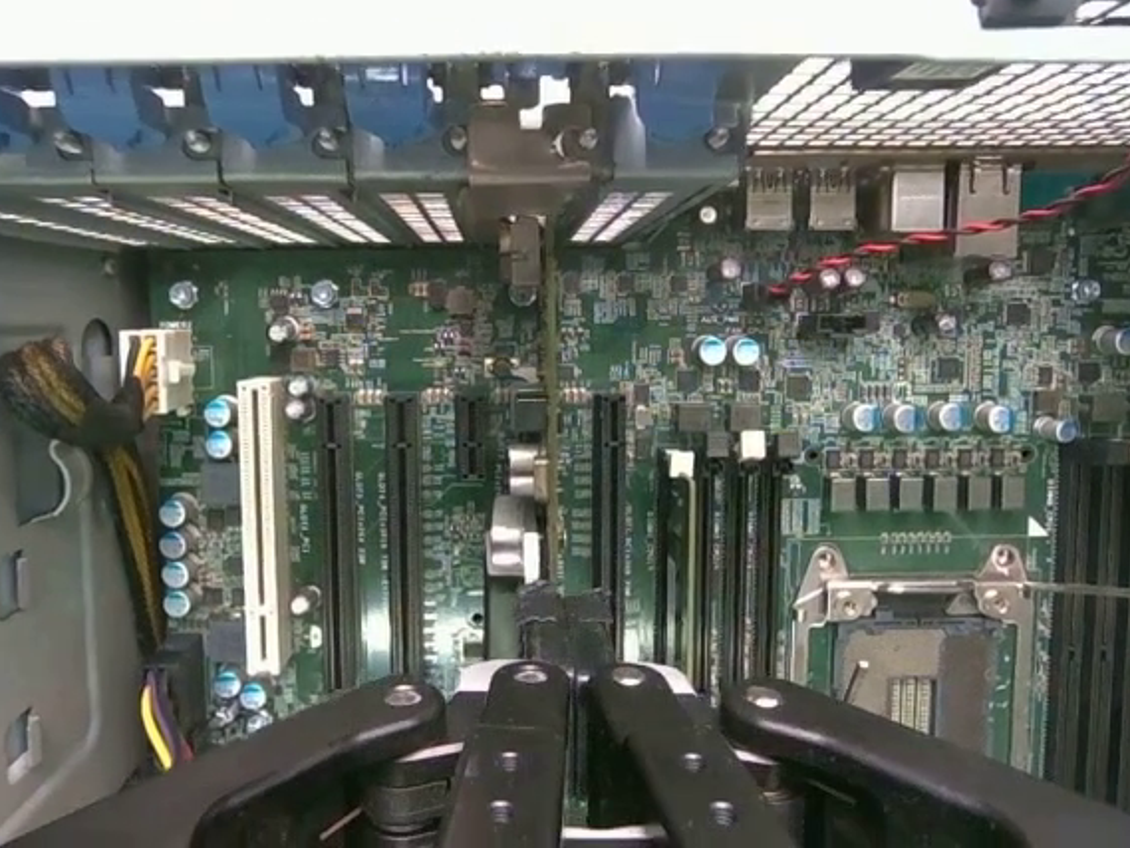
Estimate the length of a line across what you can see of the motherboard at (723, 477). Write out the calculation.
Real span ≈ 27.7 cm
Endpoints: (160, 457), (1061, 490)
Span in the image = √((1061 − 160)² + (490 − 457)²) = 902 px
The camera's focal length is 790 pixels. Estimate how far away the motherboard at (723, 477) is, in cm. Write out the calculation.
Depth = focal length × real span ÷ span in the image = 790 × 27.7 ÷ 902 = 24.3 cm
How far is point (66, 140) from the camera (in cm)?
12.0
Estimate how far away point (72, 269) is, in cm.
20.3
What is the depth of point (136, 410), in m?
0.189
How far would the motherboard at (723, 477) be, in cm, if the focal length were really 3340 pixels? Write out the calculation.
Depth = focal length × real span ÷ span in the image = 3340 × 27.7 ÷ 902 = 102.6 cm
